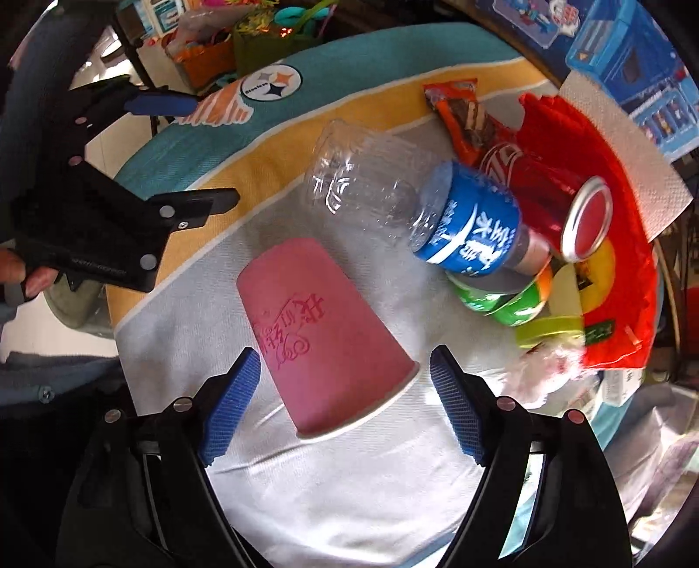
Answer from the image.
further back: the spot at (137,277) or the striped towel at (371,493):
the striped towel at (371,493)
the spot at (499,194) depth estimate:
4 in
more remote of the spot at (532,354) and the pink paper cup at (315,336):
the spot at (532,354)
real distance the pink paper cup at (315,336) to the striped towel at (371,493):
5 in
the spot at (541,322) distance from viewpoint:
5 in
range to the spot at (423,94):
7 in
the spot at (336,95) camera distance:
7 in
